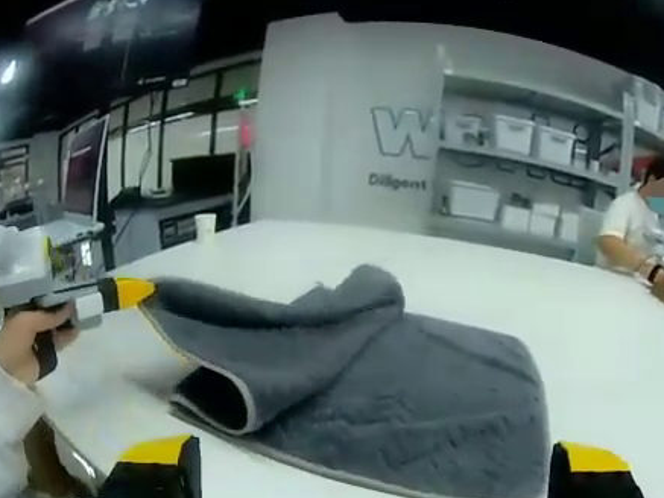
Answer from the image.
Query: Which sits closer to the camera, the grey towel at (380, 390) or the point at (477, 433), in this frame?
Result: The point at (477, 433)
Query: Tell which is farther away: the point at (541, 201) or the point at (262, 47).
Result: The point at (262, 47)
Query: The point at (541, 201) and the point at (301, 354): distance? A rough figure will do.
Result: 288cm
